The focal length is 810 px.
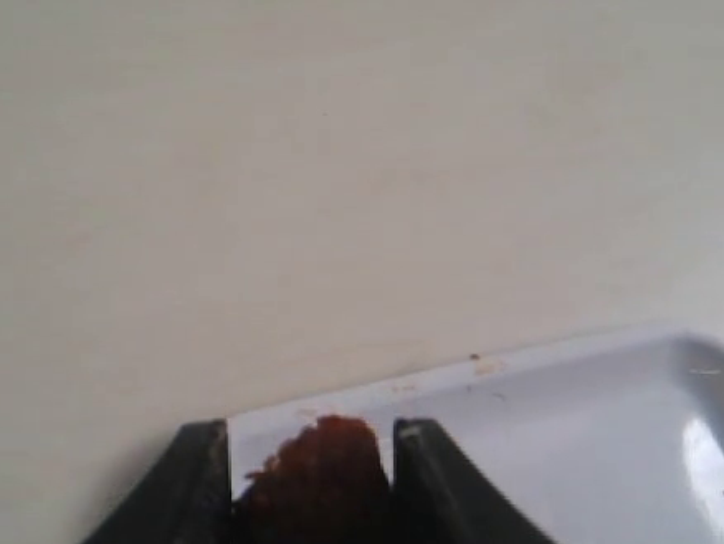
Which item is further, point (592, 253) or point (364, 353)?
point (592, 253)

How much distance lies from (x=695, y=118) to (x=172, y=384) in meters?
0.227

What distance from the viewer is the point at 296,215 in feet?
0.851

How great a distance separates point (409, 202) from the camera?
0.274m

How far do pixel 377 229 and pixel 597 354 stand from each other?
80 mm

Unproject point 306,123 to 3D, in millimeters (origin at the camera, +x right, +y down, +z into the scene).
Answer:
(-19, -50, 274)

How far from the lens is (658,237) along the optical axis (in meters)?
0.299

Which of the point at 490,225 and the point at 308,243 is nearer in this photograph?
the point at 308,243

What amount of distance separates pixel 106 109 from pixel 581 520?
0.626ft

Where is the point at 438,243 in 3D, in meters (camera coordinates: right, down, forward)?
(0.025, -0.009, 0.271)

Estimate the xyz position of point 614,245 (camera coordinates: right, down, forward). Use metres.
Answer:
(0.087, -0.009, 0.292)

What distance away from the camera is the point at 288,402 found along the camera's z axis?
0.227 metres

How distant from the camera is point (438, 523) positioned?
0.292ft

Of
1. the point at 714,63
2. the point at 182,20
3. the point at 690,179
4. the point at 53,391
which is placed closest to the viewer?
the point at 53,391

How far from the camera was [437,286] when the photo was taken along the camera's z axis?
0.868 ft

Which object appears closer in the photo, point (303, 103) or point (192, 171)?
point (192, 171)

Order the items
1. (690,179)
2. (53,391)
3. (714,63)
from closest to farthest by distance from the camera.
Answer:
(53,391), (690,179), (714,63)

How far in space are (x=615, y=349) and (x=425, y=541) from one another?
7.37 inches

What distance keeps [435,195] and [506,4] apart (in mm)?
95

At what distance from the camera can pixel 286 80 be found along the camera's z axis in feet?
0.914

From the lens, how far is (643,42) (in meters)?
0.336

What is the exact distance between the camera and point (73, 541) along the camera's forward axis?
204mm

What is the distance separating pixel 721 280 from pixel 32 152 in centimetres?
23.7
